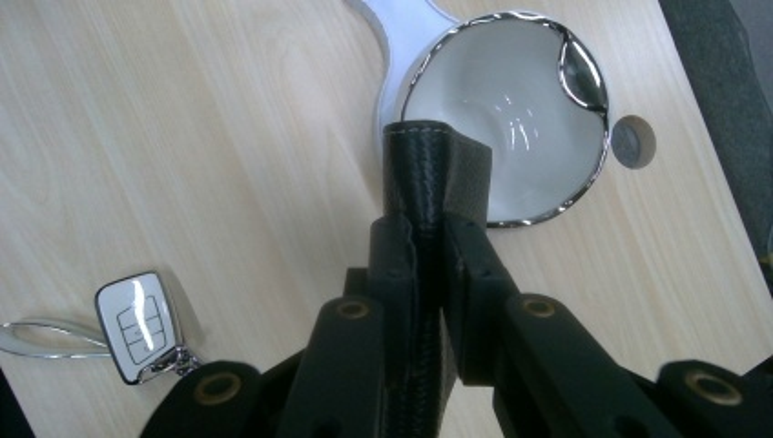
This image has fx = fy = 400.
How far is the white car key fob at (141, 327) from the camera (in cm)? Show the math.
True size ≈ 6.4 cm
Edge pixels: (120, 279), (160, 371)
Size in the image = sqrt((160 - 120)^2 + (371 - 279)^2) = 100 px
Depth = focal length * true size / size in the image = 400 * 6.4 / 100 = 25.6 cm
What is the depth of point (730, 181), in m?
1.161
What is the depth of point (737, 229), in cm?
38.2
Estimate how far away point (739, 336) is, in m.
0.377
